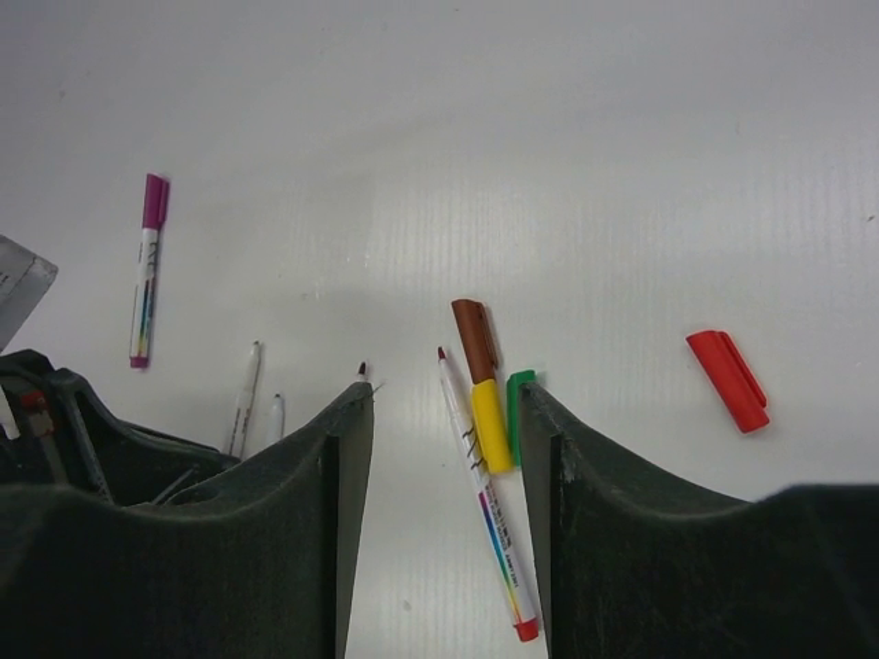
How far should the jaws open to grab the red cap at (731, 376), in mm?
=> I'd put it at 14 mm.
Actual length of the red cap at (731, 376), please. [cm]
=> My estimate is 4.1 cm.
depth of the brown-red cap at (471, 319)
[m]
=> 0.256 m or so.
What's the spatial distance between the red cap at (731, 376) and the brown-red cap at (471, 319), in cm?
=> ~11.2 cm
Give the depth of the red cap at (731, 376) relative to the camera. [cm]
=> 20.3 cm or so.
